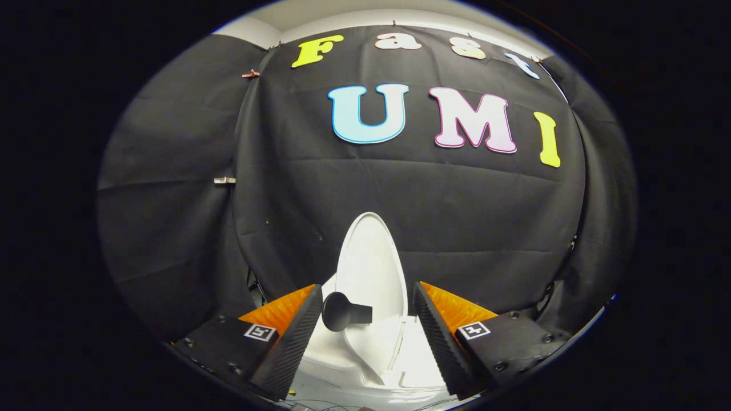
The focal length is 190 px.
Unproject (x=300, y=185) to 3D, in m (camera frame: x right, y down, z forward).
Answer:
(-0.300, -0.134, 0.750)

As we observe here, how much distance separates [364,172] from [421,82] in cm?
53.2

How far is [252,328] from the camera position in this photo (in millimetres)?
63

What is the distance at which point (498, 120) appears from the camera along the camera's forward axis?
56.2 centimetres

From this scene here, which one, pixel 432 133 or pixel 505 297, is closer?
pixel 432 133

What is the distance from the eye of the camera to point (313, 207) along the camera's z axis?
76.2 centimetres

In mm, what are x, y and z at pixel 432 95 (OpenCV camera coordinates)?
(255, -562, 597)

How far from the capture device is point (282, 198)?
77.8cm

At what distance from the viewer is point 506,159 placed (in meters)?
0.600

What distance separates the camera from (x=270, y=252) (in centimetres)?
84.2

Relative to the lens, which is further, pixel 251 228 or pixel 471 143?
pixel 251 228

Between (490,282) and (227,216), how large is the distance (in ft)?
4.420

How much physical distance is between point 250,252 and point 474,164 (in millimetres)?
1132

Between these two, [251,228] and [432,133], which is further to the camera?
[251,228]

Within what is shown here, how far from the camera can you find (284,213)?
79.4 centimetres

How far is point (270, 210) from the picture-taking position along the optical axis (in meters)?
0.802

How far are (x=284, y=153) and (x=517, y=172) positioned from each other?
1.027 m
